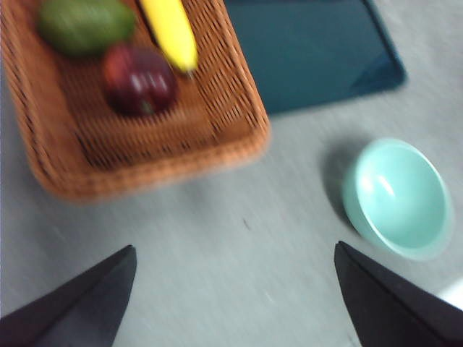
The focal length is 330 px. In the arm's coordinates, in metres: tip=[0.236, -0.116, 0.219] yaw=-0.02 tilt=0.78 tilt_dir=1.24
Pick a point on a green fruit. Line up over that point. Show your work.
Green fruit: pixel (85, 24)
Going straight down, the gripper lands at: (175, 283)
Offset right in the picture ≈ -0.097 m
Offset up in the picture ≈ 0.203 m
Picture right, in the arm's axes = (cos(yaw), sin(yaw)) = (cos(-0.02), sin(-0.02)) = (1.000, -0.020)
Picture up, in the arm's axes = (-sin(yaw), cos(yaw)) = (0.020, 1.000)
Move = offset right × picture right + offset up × picture up = -0.097 × (1.000, -0.020) + 0.203 × (0.020, 1.000) = (-0.093, 0.205) m
Goal = tip + move = (0.236, -0.116) + (-0.093, 0.205) = (0.143, 0.089) m
Distance to move = √((-0.093)² + 0.205²) = 0.225 m
Lined up to begin with (within 0.02 m)? 0.225 ≥ 0.02, so no
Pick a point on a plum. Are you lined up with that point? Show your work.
Plum: pixel (139, 81)
Going straight down, the gripper lands at: (175, 283)
Offset right in the picture ≈ -0.049 m
Offset up in the picture ≈ 0.153 m
Picture right, in the arm's axes = (cos(yaw), sin(yaw)) = (cos(-0.02), sin(-0.02)) = (1.000, -0.020)
Picture up, in the arm's axes = (-sin(yaw), cos(yaw)) = (0.020, 1.000)
Move = offset right × picture right + offset up × picture up = -0.049 × (1.000, -0.020) + 0.153 × (0.020, 1.000) = (-0.046, 0.154) m
Goal = tip + move = (0.236, -0.116) + (-0.046, 0.154) = (0.190, 0.038) m
Distance to move = √((-0.046)² + 0.154²) = 0.161 m
Lined up (within 0.02 m)? 0.161 ≥ 0.02, so no
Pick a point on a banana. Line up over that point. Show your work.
Banana: pixel (170, 32)
Going straight down, the gripper lands at: (175, 283)
Offset right in the picture ≈ -0.026 m
Offset up in the picture ≈ 0.223 m
Picture right, in the arm's axes = (cos(yaw), sin(yaw)) = (cos(-0.02), sin(-0.02)) = (1.000, -0.020)
Picture up, in the arm's axes = (-sin(yaw), cos(yaw)) = (0.020, 1.000)
Move = offset right × picture right + offset up × picture up = -0.026 × (1.000, -0.020) + 0.223 × (0.020, 1.000) = (-0.022, 0.224) m
Goal = tip + move = (0.236, -0.116) + (-0.022, 0.224) = (0.214, 0.108) m
Distance to move = √((-0.022)² + 0.224²) = 0.225 m
Lined up to begin with (within 0.02 m)? 0.225 ≥ 0.02, so no
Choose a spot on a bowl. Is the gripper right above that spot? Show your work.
Bowl: pixel (399, 199)
Going straight down, the gripper lands at: (175, 283)
Offset right in the picture ≈ 0.268 m
Offset up in the picture ≈ 0.101 m
Picture right, in the arm's axes = (cos(yaw), sin(yaw)) = (cos(-0.02), sin(-0.02)) = (1.000, -0.020)
Picture up, in the arm's axes = (-sin(yaw), cos(yaw)) = (0.020, 1.000)
Move = offset right × picture right + offset up × picture up = 0.268 × (1.000, -0.020) + 0.101 × (0.020, 1.000) = (0.270, 0.096) m
Goal = tip + move = (0.236, -0.116) + (0.270, 0.096) = (0.506, -0.020) m
Distance to move = √(0.270² + 0.096²) = 0.287 m
Lined up (within 0.02 m)? 0.287 ≥ 0.02, so no
